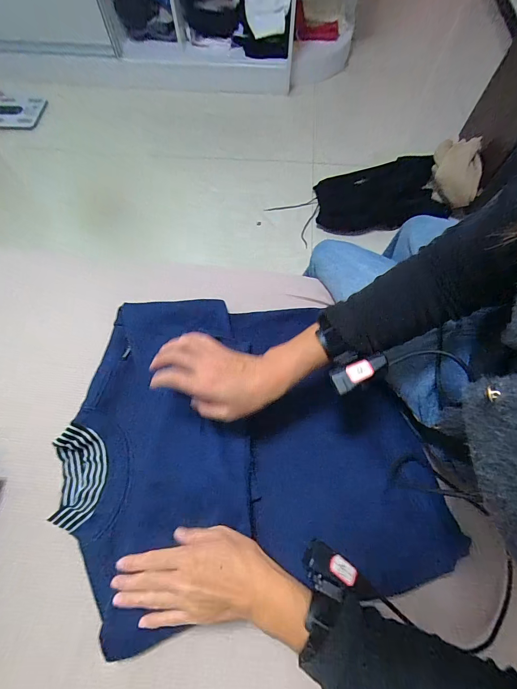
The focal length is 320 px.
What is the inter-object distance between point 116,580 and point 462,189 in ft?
5.216

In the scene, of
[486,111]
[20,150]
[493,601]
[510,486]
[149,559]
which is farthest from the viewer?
[20,150]

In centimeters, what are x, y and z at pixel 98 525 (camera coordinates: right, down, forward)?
(-20.6, 23.3, 40.6)

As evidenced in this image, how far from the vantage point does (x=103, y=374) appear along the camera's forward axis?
475 mm

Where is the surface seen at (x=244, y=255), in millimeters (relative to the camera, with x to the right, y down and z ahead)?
(-61, -384, 1362)

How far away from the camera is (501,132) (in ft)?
3.972

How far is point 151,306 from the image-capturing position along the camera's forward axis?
51.8 centimetres

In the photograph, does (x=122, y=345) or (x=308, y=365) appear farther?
(x=122, y=345)

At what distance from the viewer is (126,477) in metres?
0.437

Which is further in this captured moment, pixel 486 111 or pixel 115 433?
pixel 486 111

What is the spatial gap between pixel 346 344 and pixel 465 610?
386 mm

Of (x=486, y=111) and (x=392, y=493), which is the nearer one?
(x=392, y=493)

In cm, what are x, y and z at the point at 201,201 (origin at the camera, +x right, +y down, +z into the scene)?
(-25.3, -63.3, 139.5)

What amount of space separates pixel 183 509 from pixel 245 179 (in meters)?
1.353

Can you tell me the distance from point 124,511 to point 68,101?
1.493 metres

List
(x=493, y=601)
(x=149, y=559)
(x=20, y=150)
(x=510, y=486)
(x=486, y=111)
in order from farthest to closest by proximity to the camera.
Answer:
1. (x=20, y=150)
2. (x=486, y=111)
3. (x=493, y=601)
4. (x=149, y=559)
5. (x=510, y=486)

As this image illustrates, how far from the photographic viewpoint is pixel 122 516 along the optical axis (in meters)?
0.413

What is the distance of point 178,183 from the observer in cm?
137.0

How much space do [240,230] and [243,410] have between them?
3.538ft

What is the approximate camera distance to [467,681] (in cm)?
26.6

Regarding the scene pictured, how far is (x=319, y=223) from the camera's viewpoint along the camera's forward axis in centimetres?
129.9

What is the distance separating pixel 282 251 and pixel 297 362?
3.587 feet

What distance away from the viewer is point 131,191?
148.1 centimetres
